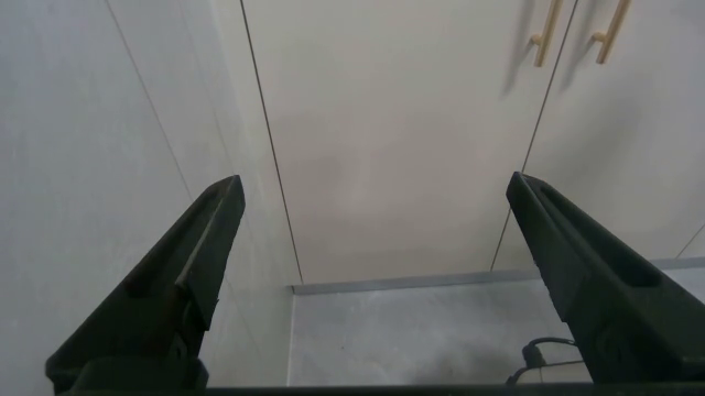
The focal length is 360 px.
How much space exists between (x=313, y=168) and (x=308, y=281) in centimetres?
27.4

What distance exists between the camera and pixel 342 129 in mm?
507

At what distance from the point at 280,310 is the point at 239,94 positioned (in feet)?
1.281

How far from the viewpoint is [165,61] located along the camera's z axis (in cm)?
27.0

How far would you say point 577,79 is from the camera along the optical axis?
486 millimetres

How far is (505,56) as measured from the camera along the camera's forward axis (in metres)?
0.459

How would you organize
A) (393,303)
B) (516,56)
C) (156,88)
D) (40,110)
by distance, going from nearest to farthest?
(40,110) → (156,88) → (516,56) → (393,303)

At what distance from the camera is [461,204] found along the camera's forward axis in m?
0.617

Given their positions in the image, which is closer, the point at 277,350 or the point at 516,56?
the point at 516,56

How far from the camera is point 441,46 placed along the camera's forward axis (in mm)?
444

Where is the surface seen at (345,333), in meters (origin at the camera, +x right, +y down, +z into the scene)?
(-0.013, 0.279, 0.750)

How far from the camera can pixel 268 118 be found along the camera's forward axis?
19.17 inches

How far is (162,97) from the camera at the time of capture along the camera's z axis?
26.1cm

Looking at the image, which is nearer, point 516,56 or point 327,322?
point 516,56

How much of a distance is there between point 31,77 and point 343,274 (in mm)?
607

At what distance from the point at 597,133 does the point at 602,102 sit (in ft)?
0.175

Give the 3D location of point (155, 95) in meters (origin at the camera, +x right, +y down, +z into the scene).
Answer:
(-0.139, -0.075, 0.252)

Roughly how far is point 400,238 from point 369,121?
0.247 m

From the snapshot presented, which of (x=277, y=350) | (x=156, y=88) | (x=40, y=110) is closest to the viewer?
(x=40, y=110)

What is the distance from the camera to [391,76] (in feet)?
1.520

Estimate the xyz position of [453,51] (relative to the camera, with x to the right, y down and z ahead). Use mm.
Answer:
(128, -189, 449)

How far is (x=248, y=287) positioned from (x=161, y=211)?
0.784 feet

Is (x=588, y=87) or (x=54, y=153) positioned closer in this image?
(x=54, y=153)
